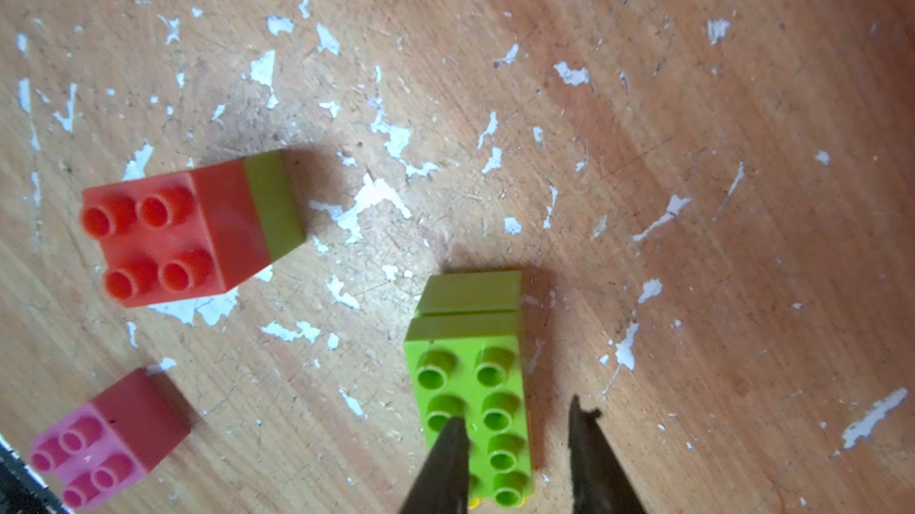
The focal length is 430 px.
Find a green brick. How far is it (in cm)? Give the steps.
Position in the image: (476, 403)
Opposite edges: (461, 314), (476, 505)
Span in pixels = √((476 − 461)² + (505 − 314)²) = 192 px
Physical span ≈ 5.9 cm
Depth = focal length × physical span / span in pixels = 430 × 5.9 / 192 = 13.2 cm
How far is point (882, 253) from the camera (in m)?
0.139
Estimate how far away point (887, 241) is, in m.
0.138
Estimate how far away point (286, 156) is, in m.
0.145
